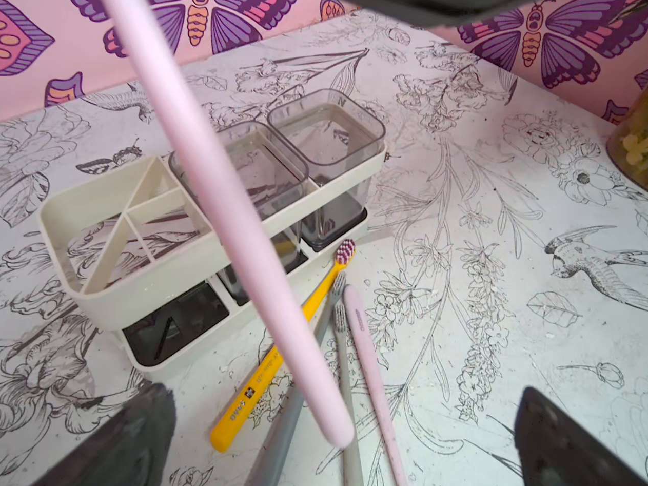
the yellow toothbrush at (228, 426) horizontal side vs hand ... left
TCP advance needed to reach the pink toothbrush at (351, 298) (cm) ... 17
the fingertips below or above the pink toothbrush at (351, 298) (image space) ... below
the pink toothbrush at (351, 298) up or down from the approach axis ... down
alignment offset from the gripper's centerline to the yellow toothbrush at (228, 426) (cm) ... 8 left and 13 down
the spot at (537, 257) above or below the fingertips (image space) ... above
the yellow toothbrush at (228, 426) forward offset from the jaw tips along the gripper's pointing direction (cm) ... 8
